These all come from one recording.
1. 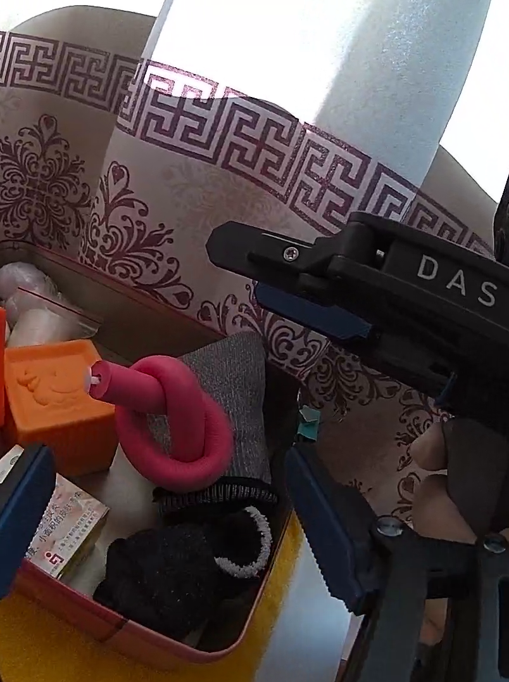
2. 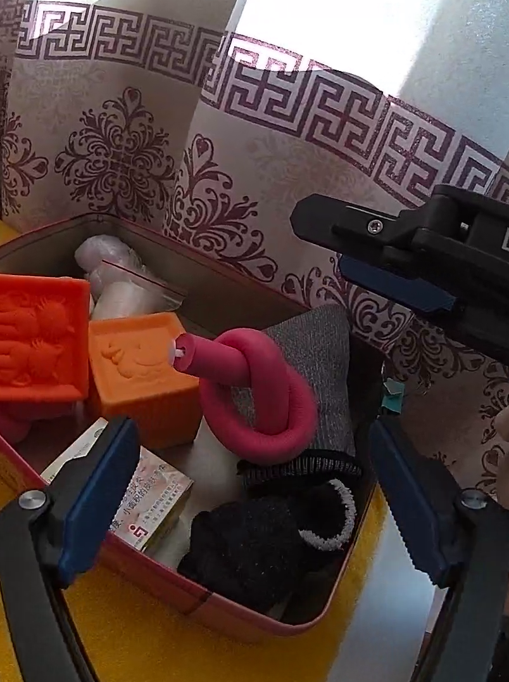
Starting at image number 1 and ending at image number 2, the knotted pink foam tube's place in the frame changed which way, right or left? Right.
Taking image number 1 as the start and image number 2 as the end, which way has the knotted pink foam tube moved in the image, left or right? Right.
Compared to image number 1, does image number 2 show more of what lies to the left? Yes.
